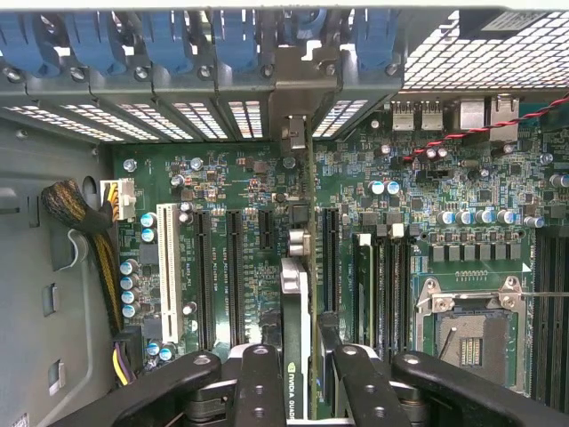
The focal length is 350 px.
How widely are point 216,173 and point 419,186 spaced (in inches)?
5.18

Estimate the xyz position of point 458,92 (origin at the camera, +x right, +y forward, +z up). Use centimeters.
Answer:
(9.6, 19.1, 6.9)

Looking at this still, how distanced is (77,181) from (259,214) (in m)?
0.104

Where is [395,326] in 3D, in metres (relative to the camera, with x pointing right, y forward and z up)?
(0.074, 0.231, -0.072)

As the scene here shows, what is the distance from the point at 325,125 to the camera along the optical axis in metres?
0.177

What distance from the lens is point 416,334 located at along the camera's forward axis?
0.765 feet

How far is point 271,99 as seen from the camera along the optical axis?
0.406 feet

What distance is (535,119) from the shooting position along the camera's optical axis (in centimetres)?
22.6

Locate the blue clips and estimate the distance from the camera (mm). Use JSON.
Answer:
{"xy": [168, 40], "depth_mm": 99}

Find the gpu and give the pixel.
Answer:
[295,293]

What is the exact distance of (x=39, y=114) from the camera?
13.6cm

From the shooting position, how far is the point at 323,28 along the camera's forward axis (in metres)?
0.109

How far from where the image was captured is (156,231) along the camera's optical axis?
0.714ft

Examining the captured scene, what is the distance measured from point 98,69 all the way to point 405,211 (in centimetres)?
18.8

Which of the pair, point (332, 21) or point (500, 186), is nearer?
point (332, 21)

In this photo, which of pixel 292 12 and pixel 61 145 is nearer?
pixel 292 12

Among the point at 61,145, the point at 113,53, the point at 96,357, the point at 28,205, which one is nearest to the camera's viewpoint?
the point at 113,53

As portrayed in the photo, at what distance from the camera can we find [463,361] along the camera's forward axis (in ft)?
0.773

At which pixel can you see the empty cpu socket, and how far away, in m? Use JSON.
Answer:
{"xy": [472, 342], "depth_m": 0.235}

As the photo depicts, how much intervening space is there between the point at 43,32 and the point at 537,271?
289 mm
